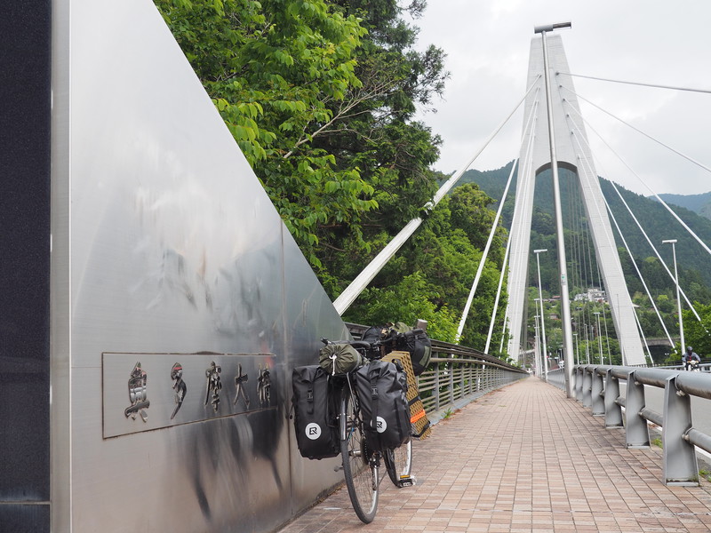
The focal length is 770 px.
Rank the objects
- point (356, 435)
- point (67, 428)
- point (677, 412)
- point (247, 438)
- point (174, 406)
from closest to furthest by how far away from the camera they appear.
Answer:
point (67, 428) < point (174, 406) < point (247, 438) < point (356, 435) < point (677, 412)

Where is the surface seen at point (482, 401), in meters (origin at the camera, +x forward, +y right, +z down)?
(16.05, 2.64, 2.80)

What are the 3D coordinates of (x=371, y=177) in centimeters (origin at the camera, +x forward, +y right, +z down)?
(1403, 28, -163)

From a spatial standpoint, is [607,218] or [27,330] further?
[607,218]

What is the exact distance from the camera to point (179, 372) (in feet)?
9.43

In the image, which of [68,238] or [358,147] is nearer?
[68,238]

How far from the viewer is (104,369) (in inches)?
91.7

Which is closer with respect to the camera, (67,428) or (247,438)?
(67,428)

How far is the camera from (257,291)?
3.86 meters

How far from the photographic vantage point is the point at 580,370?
49.1ft

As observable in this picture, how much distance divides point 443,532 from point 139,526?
1.95m

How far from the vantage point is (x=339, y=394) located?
4.00 metres

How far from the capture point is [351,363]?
390cm

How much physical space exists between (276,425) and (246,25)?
603 cm

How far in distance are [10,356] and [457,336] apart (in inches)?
691

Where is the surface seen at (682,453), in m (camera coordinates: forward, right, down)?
(5.06, 2.14, 1.23)

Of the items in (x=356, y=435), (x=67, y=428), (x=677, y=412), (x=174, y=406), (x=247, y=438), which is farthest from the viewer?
(x=677, y=412)

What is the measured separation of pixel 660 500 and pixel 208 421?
2.95 meters

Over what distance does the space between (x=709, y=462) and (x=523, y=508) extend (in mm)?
1988

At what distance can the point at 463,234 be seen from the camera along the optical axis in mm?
42938

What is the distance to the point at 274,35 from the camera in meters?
7.88

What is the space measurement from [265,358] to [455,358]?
30.5ft

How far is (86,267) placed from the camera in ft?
7.52
